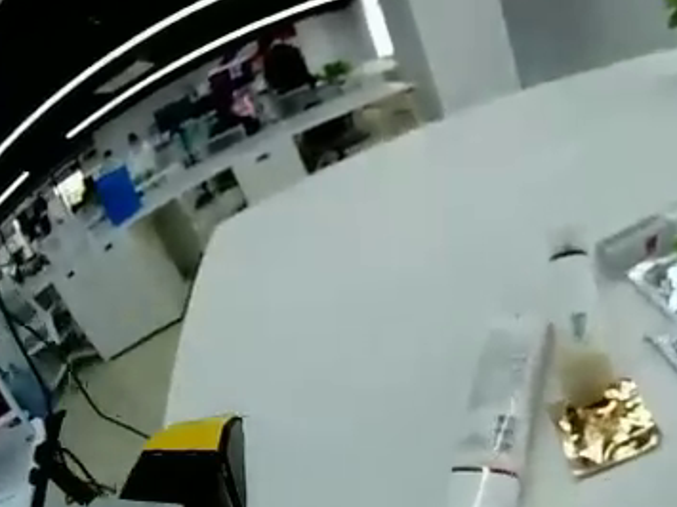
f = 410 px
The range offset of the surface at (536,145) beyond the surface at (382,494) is 39 cm.
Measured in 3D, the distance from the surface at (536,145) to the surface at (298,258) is 45 cm.
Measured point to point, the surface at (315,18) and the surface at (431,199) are 511 cm apart.
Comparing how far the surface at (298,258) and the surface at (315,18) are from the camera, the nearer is the surface at (298,258).
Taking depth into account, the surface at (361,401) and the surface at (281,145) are 206 cm apart.
